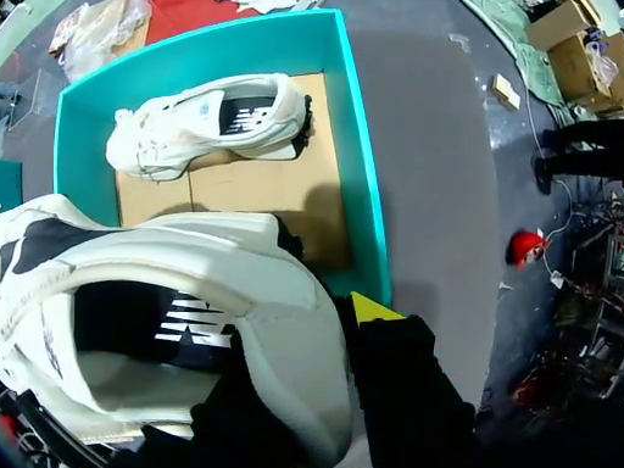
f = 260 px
Find the depth of the spot at pixel (369, 35). Answer in a sentence. From where the picture was taken, the spot at pixel (369, 35) is about 31.8cm away.
Can you tell how far the spot at pixel (369, 251) is from the camera? Answer in a sentence. The spot at pixel (369, 251) lies at roughly 24.6cm from the camera.
What's the camera's distance to the spot at pixel (507, 238)? Answer in a sentence. The spot at pixel (507, 238) sits 117.4cm from the camera.
